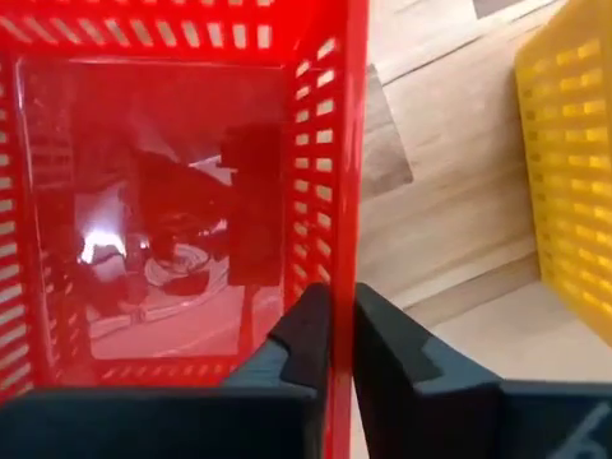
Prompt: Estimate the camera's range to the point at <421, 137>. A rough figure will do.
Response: 15 cm.

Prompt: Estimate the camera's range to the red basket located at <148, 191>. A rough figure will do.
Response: 16 cm.

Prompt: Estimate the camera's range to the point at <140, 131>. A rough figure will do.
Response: 16 cm.

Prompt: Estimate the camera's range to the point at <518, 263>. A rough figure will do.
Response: 16 cm.

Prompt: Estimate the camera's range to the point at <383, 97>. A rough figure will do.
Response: 15 cm.

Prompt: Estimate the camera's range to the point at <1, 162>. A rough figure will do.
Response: 15 cm.

